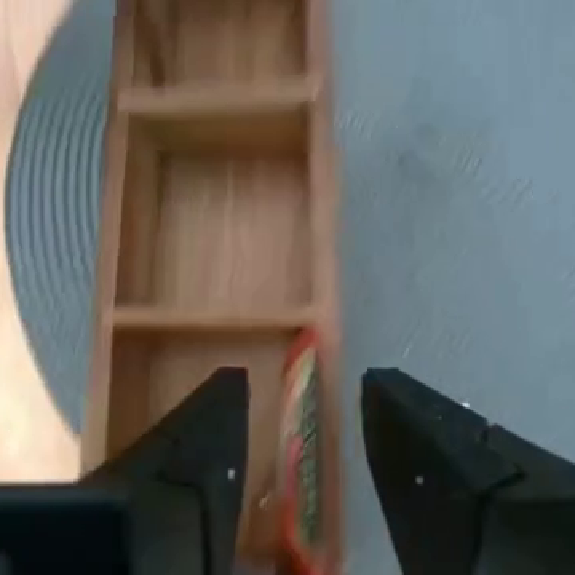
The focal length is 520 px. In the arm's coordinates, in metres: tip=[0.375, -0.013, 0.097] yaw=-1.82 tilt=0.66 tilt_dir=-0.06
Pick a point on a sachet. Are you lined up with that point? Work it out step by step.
Sachet: at (299, 430)
Where the gripper would land if lowered vertically: (313, 398)
Offset right in the image ≈ -0.004 m
Offset up in the image ≈ -0.009 m
Image right, in the arm's axes = (cos(yaw), sin(yaw)) = (cos(-1.82), sin(-1.82)) = (-0.247, -0.969)
Image up, in the arm's axes = (-sin(yaw), cos(yaw)) = (0.969, -0.247)
Move = offset right × image right + offset up × image up = -0.004 × (-0.247, -0.969) + (-0.009) × (0.969, -0.247) = (-0.008, 0.006) m
Target = tip + move = (0.375, -0.013) + (-0.008, 0.006) = (0.367, -0.007) m
Distance to move = √((-0.008)² + 0.006²) = 0.010 m
Lined up (within 0.02 m)? 0.010 < 0.02, so yes
